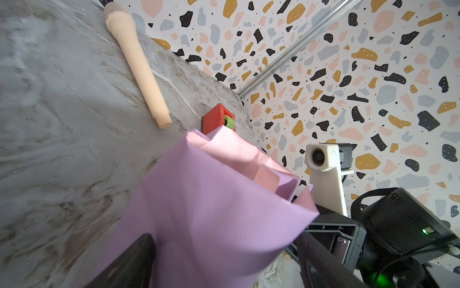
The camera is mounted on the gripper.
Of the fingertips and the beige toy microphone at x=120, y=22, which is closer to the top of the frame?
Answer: the beige toy microphone at x=120, y=22
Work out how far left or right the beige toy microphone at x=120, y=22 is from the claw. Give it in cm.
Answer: 19cm to the left
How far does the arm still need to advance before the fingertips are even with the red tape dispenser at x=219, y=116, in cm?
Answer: approximately 31cm
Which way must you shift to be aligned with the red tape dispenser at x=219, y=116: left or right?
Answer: left
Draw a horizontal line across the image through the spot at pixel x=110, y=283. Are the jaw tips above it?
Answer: yes
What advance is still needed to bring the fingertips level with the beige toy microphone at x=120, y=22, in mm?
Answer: approximately 299mm
